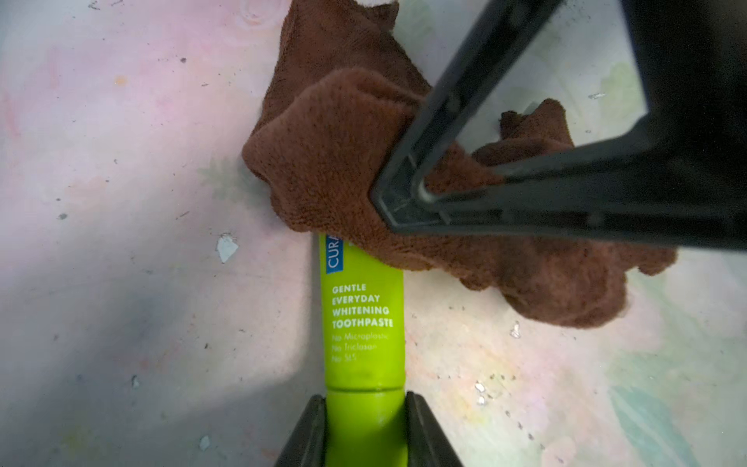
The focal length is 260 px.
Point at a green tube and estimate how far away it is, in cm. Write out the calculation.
Location: (362, 286)
Edges: (325, 352), (404, 349)
Size in pixels = √((404 − 325)² + (352 − 349)²) = 79 px
True size ≈ 2.8 cm
Depth = focal length × true size ÷ size in pixels = 260 × 2.8 ÷ 79 = 9.2 cm
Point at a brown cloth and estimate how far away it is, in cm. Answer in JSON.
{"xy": [341, 122], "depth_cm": 7.1}
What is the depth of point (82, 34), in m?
0.139
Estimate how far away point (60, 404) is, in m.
0.099
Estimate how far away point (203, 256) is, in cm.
11.8
